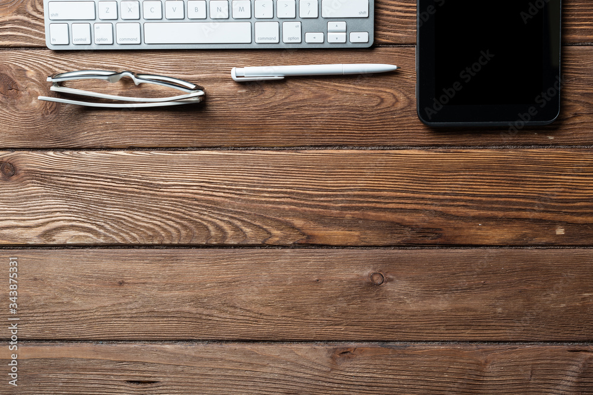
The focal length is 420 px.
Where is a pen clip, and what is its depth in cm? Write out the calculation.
Position in the image: (252, 78)
Endpoints: (230, 76), (283, 78)
Span in the image = sqrt((283 - 230)**2 + (78 - 76)**2) = 53 px
True span ~ 4.6 cm
Depth = focal length * true span / span in the image = 420 * 4.6 / 53 = 36.5 cm
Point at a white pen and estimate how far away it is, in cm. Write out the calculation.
Position in the image: (305, 70)
Endpoints: (230, 74), (397, 67)
Span in the image = sqrt((397 - 230)**2 + (74 - 67)**2) = 167 px
True span ~ 14.4 cm
Depth = focal length * true span / span in the image = 420 * 14.4 / 167 = 36.2 cm
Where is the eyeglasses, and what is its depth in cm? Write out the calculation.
Position in the image: (115, 77)
Endpoints: (37, 97), (203, 92)
Span in the image = sqrt((203 - 37)**2 + (97 - 92)**2) = 166 px
True span ~ 14.1 cm
Depth = focal length * true span / span in the image = 420 * 14.1 / 166 = 35.7 cm
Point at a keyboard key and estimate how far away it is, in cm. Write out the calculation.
Position in the image: (197, 32)
Endpoints: (144, 32), (251, 32)
Span in the image = 251 - 144 = 107 px
True span ~ 9.2 cm
Depth = focal length * true span / span in the image = 420 * 9.2 / 107 = 36.1 cm
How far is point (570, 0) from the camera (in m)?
0.36
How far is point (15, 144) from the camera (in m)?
0.37
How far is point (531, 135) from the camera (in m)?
0.36
